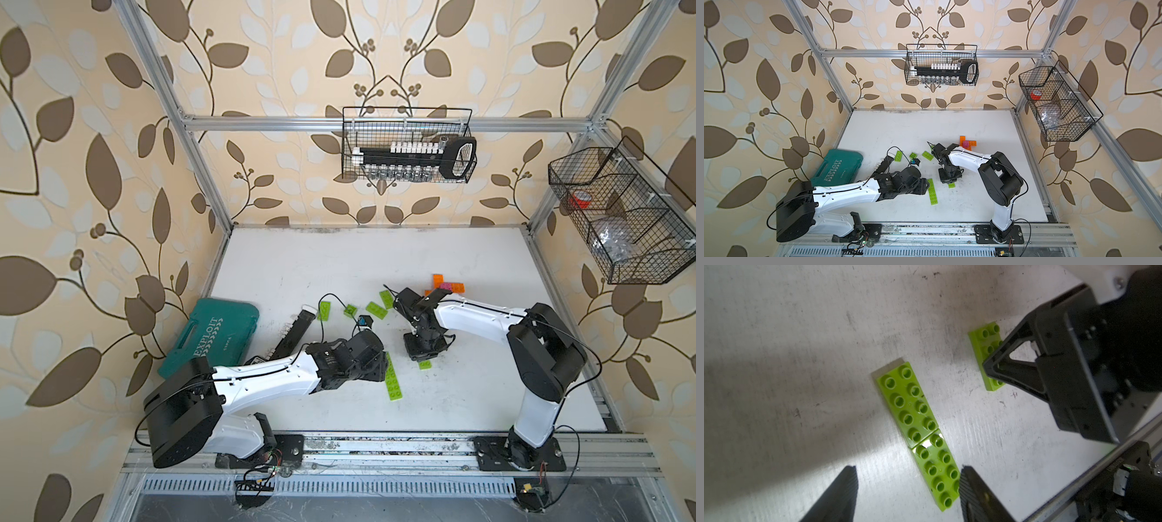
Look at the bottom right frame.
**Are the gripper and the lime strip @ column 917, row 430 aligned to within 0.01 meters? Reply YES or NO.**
NO.

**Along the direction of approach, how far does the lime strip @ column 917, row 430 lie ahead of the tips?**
Approx. 5.5 centimeters.

